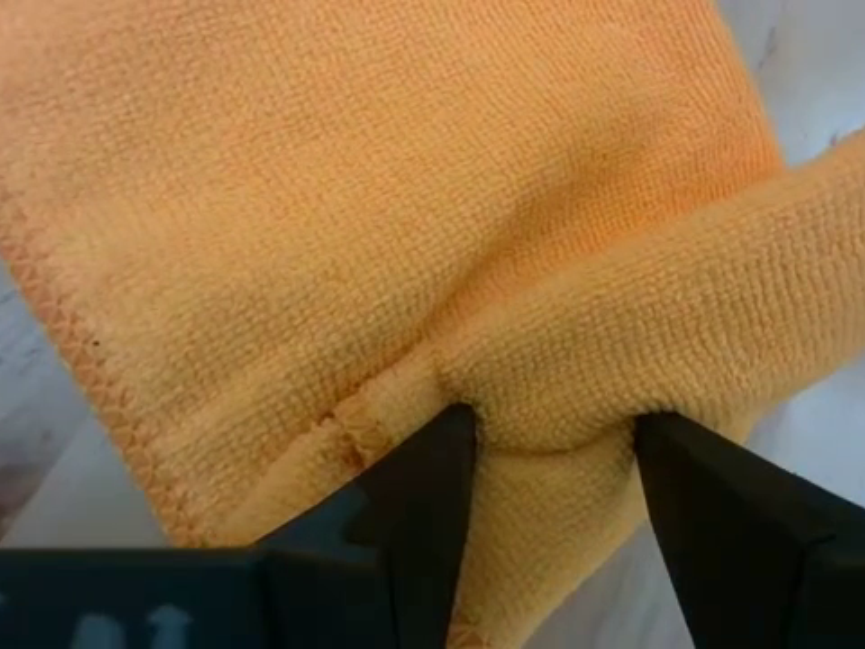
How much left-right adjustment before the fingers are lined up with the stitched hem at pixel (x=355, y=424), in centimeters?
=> left 3.3 centimeters
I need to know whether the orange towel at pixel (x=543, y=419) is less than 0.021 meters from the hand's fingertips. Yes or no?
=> yes
